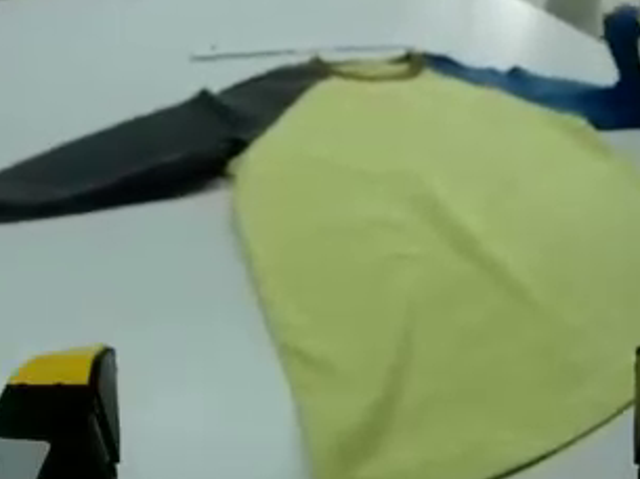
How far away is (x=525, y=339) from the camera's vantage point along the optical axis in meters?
0.219

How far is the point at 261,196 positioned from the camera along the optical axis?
0.297 metres

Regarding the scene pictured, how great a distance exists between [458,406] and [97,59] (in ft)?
1.754

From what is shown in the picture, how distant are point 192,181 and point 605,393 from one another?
0.971 ft

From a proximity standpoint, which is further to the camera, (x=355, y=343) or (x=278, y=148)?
(x=278, y=148)

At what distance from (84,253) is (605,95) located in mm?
559

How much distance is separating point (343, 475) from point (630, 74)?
0.511m

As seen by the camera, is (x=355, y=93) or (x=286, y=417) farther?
(x=355, y=93)

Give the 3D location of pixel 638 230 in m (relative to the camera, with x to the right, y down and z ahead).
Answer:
(0.244, 0.002, 0.281)

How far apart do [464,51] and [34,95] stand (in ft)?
1.798

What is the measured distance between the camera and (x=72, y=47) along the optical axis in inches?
19.96

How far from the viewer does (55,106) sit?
38.7 cm

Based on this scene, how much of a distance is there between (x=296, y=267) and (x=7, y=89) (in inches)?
17.26

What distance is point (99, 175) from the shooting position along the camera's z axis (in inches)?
11.87

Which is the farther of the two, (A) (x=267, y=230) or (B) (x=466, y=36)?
(B) (x=466, y=36)

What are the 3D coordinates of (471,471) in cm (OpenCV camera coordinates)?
(6.1, 10.4, 16.8)

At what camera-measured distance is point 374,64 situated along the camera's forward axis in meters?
0.474

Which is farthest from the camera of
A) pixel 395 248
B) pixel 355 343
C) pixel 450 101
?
pixel 450 101

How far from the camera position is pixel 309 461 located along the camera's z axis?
0.576 feet

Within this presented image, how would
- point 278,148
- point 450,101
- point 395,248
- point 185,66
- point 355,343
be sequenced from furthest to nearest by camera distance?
point 185,66 → point 450,101 → point 278,148 → point 395,248 → point 355,343

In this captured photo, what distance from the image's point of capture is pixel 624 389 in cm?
19.0

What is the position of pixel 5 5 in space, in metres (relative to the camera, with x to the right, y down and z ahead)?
(-0.750, -0.482, 0.728)

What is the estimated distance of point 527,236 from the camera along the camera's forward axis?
0.277 meters
